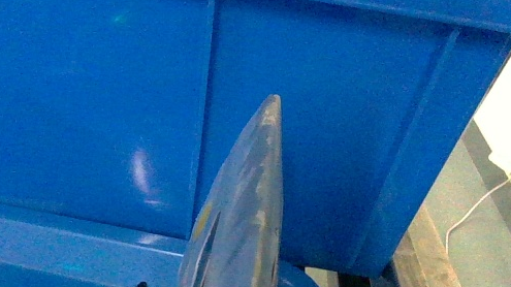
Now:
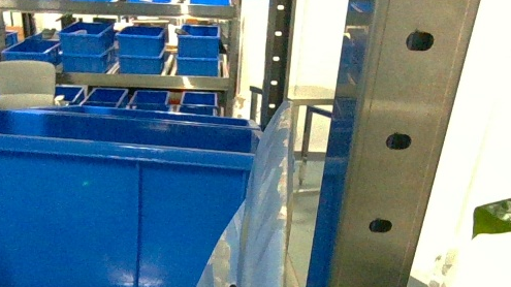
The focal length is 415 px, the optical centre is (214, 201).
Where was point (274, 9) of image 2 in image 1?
out of view
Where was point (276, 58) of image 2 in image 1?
out of view
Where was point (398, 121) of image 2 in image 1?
out of view
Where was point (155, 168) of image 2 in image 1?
[250, 3]
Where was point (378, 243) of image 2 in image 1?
out of view
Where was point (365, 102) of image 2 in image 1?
out of view
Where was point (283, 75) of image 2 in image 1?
out of view
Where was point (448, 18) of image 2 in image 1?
out of view
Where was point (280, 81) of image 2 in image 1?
out of view
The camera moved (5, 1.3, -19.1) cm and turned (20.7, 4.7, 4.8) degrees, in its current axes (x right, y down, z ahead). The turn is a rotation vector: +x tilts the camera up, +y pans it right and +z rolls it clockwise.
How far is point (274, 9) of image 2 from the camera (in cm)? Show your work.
Match in image 1: out of view, so can't triangulate
Estimated depth ≈ 79.2 cm
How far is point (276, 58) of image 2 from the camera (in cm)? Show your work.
Match in image 1: out of view, so can't triangulate
Estimated depth ≈ 81.6 cm
